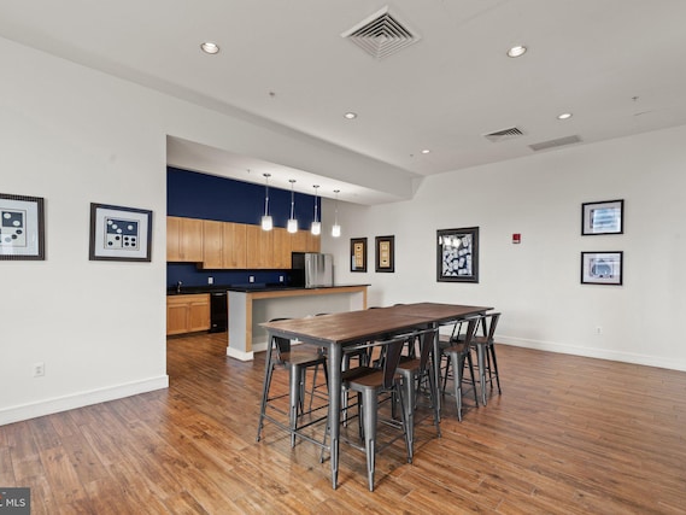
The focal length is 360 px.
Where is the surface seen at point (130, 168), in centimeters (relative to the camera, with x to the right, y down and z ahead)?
(-210, -88, 351)

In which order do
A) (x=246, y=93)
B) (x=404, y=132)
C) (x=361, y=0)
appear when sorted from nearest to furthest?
(x=361, y=0) < (x=246, y=93) < (x=404, y=132)

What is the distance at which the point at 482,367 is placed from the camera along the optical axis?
3600mm

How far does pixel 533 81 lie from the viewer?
3.48 m

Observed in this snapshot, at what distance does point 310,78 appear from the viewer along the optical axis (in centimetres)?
341

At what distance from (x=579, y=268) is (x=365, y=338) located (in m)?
4.41

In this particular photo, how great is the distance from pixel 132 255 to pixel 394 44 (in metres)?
3.10

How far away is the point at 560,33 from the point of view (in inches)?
109

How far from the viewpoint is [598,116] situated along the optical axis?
4.34 meters

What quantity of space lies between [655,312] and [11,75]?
7.45 meters

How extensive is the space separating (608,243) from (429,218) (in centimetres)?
286

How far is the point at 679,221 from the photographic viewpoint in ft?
15.6

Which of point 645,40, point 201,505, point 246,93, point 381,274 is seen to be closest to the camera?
point 201,505

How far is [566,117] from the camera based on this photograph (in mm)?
4353

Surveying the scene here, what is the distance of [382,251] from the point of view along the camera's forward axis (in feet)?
26.0

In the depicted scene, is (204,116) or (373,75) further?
(204,116)

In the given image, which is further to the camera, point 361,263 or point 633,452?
point 361,263

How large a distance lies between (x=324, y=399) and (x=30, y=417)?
2.50 metres

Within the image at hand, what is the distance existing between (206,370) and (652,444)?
4.34 meters

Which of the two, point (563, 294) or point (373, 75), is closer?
point (373, 75)

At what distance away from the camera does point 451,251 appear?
22.3 ft

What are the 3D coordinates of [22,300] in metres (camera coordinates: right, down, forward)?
(-2.66, 0.36, 2.92)

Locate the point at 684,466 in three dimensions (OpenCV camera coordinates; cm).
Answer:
(228, 140, 248)
